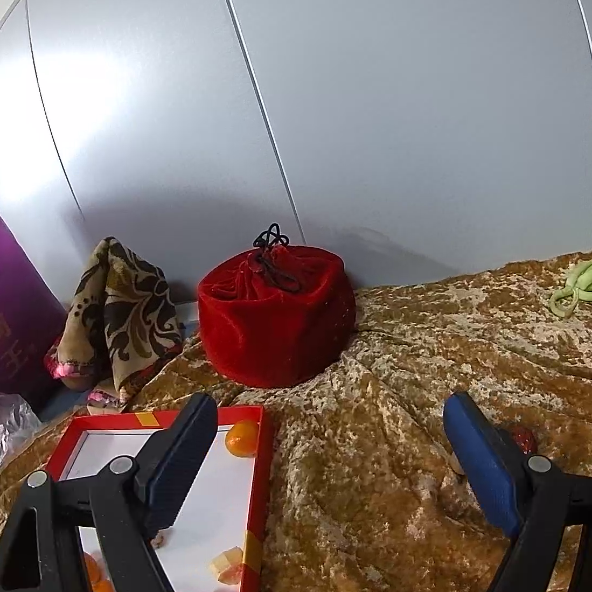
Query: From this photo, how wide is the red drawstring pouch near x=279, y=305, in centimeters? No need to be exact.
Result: Close to 17 cm.
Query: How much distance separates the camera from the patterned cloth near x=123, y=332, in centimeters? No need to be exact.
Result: I'd estimate 35 cm.
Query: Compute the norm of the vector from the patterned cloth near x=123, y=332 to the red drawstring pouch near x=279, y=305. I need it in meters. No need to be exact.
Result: Roughly 0.21 m in a straight line.
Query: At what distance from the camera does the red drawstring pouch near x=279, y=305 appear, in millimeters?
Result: It's about 293 mm away.
